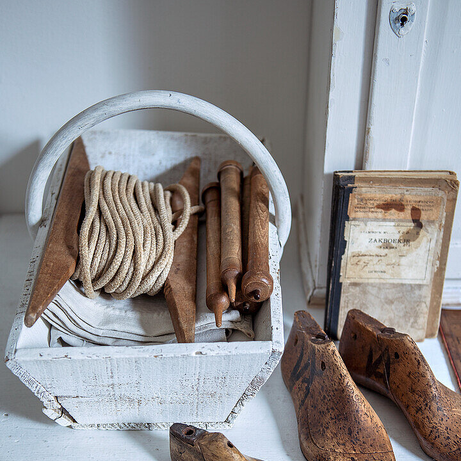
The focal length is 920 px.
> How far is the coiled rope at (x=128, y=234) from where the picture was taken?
~99.7 cm
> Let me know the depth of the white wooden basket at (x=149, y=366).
~89.1 cm
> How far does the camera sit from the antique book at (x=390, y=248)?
~106.8 cm
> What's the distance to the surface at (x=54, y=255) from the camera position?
~96.2 cm
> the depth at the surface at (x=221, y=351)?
~88.2 cm
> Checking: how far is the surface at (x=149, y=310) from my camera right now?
~103.1 cm
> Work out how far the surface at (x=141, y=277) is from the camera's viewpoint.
~98.6 cm
